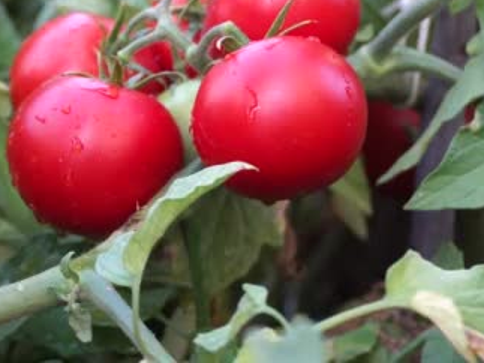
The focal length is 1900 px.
### Distance of the ripe red tomato at (90,153) from the lens? Round it. Tell me briefly.
Maybe 0.72 meters.

### Distance of the glossy red fruit at (280,116) from the lens? Round it. Tell me briefly.
0.70 meters.

### What's the camera's distance to the tomato cluster at (215,114)? Round it. Tell me briefly.
Depth: 0.71 meters.

